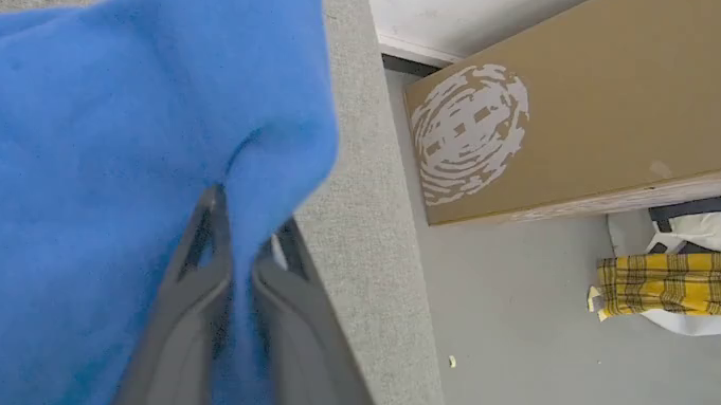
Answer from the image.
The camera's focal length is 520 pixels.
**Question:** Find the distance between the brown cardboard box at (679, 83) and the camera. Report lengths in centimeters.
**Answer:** 63.0

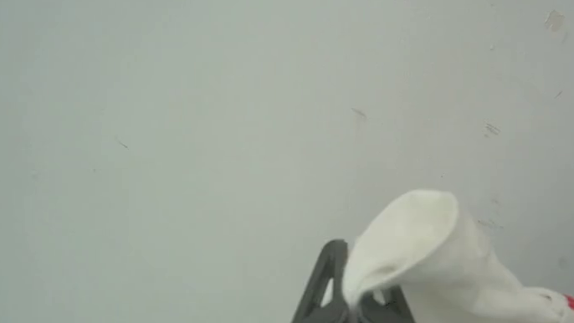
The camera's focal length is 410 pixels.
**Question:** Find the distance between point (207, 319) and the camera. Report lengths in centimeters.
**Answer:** 41.7

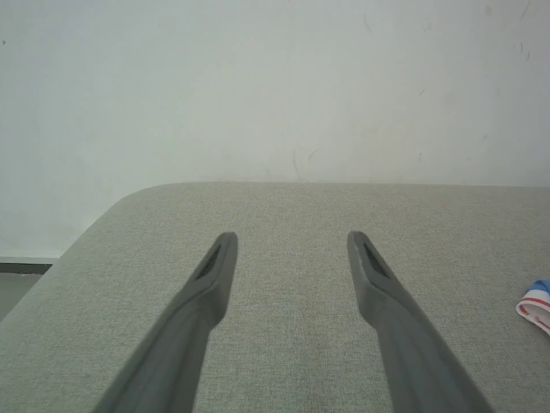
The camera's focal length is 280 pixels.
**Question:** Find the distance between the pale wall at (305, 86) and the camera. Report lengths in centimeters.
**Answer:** 51.3

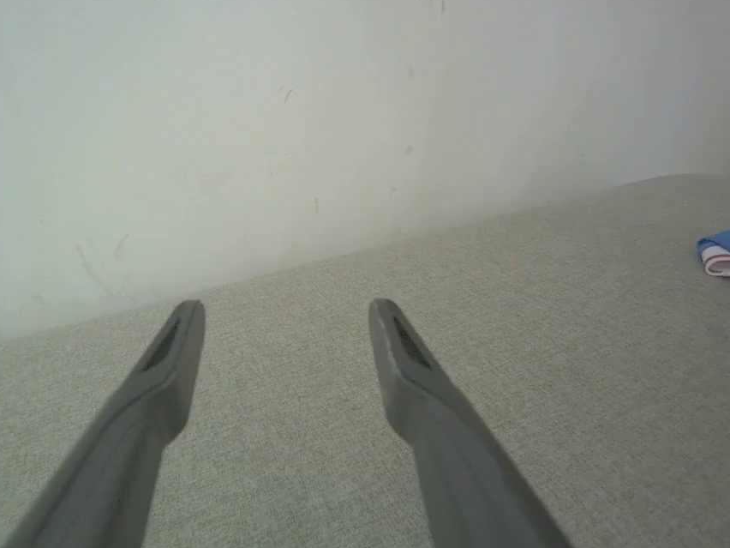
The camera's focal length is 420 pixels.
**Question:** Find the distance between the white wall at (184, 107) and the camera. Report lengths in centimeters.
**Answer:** 37.3

